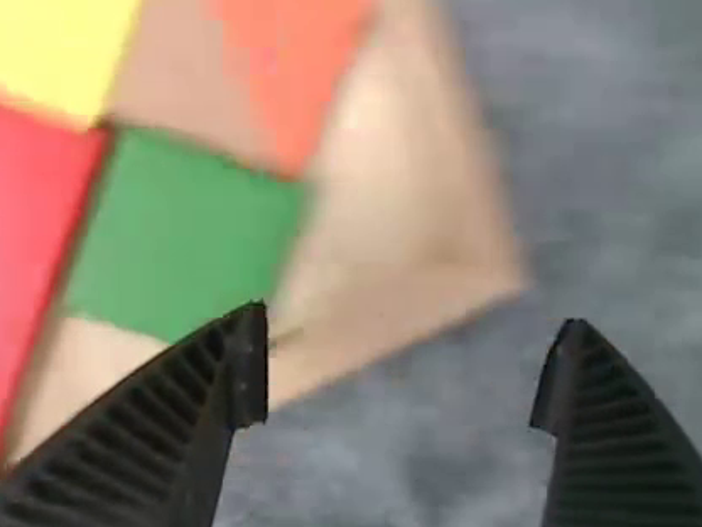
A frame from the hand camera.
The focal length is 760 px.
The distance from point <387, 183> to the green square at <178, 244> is four centimetres.
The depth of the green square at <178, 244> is fourteen centimetres.
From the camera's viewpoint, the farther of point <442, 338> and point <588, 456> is point <442, 338>.
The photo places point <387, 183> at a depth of fifteen centimetres.
